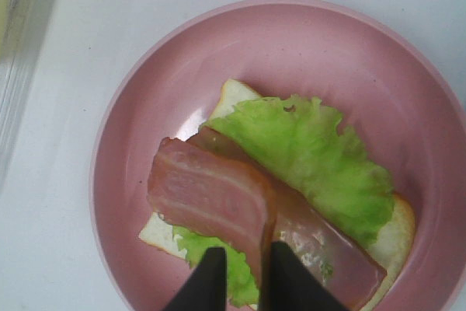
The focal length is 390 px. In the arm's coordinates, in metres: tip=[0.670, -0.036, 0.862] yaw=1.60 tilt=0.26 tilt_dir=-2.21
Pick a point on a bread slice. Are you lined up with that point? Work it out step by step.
Bread slice: at (391, 249)
Spot straight below the gripper: (270, 199)
Offset right in the picture ≈ 0.063 m
Offset up in the picture ≈ -0.024 m
Picture right, in the arm's axes = (cos(yaw), sin(yaw)) = (cos(1.60), sin(1.60)) = (-0.029, 1.000)
Picture up, in the arm's axes = (-sin(yaw), cos(yaw)) = (-1.000, -0.029)
Move = offset right × picture right + offset up × picture up = 0.063 × (-0.029, 1.000) + (-0.024) × (-1.000, -0.029) = (0.022, 0.064) m
Target = tip + move = (0.670, -0.036) + (0.022, 0.064) = (0.692, 0.028) m
Distance to move = √(0.022² + 0.064²) = 0.068 m
Lined up (within 0.02 m)? 0.068 ≥ 0.02, so no
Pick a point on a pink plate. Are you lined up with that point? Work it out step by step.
Pink plate: at (306, 48)
Spot straight below the gripper: (270, 199)
Offset right in the picture ≈ 0.014 m
Offset up in the picture ≈ 0.080 m
Picture right, in the arm's axes = (cos(yaw), sin(yaw)) = (cos(1.60), sin(1.60)) = (-0.029, 1.000)
Picture up, in the arm's axes = (-sin(yaw), cos(yaw)) = (-1.000, -0.029)
Move = offset right × picture right + offset up × picture up = 0.014 × (-0.029, 1.000) + 0.080 × (-1.000, -0.029) = (-0.080, 0.012) m
Target = tip + move = (0.670, -0.036) + (-0.080, 0.012) = (0.590, -0.024) m
Distance to move = √((-0.080)² + 0.012²) = 0.081 m
Lined up (within 0.02 m)? 0.081 ≥ 0.02, so no
